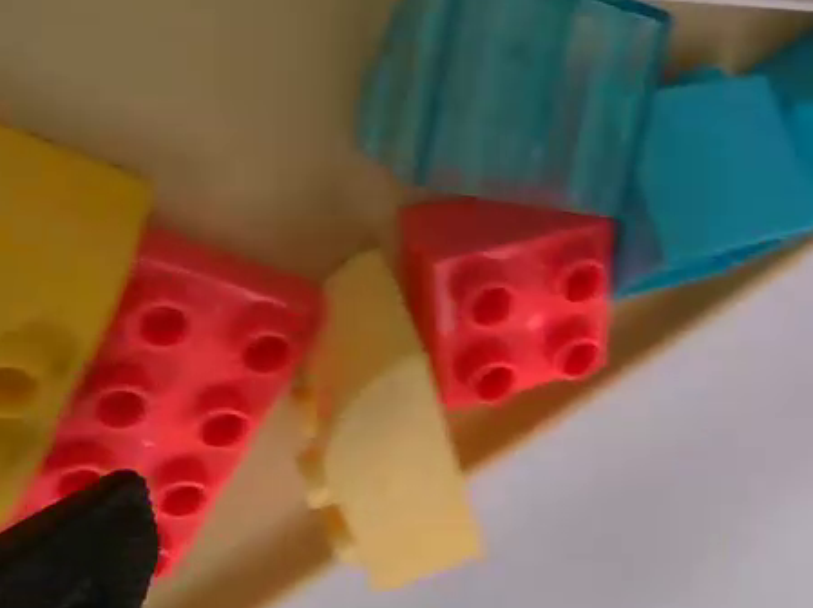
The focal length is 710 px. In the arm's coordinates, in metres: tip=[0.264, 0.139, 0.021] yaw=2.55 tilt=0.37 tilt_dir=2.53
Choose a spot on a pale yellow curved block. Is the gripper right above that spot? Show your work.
Pale yellow curved block: pixel (395, 462)
Going straight down, the gripper lands at: (446, 413)
Error right in the picture ≈ -0.009 m
Error up in the picture ≈ -0.008 m
Picture right, in the arm's axes = (cos(yaw), sin(yaw)) = (cos(2.55), sin(2.55)) = (-0.830, 0.558)
Picture up, in the arm's axes = (-sin(yaw), cos(yaw)) = (-0.558, -0.830)
Move = error right × picture right + error up × picture up = -0.009 × (-0.830, 0.558) + (-0.008) × (-0.558, -0.830) = (0.012, 0.002) m
Target = tip + move = (0.264, 0.139) + (0.012, 0.002) = (0.276, 0.141) m
Length of the move = √(0.012² + 0.002²) = 0.012 m
Lined up (within 0.02 m)? 0.012 < 0.02, so yes
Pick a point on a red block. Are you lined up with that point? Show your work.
Red block: pixel (513, 301)
Going straight down, the gripper lands at: (446, 413)
Error right in the picture ≈ 0.015 m
Error up in the picture ≈ 0.012 m
Picture right, in the arm's axes = (cos(yaw), sin(yaw)) = (cos(2.55), sin(2.55)) = (-0.830, 0.558)
Picture up, in the arm's axes = (-sin(yaw), cos(yaw)) = (-0.558, -0.830)
Move = error right × picture right + error up × picture up = 0.015 × (-0.830, 0.558) + 0.012 × (-0.558, -0.830) = (-0.019, -0.002) m
Target = tip + move = (0.264, 0.139) + (-0.019, -0.002) = (0.245, 0.137) m
Length of the move = √((-0.019)² + (-0.002)²) = 0.019 m
Lined up (within 0.02 m)? 0.019 < 0.02, so yes
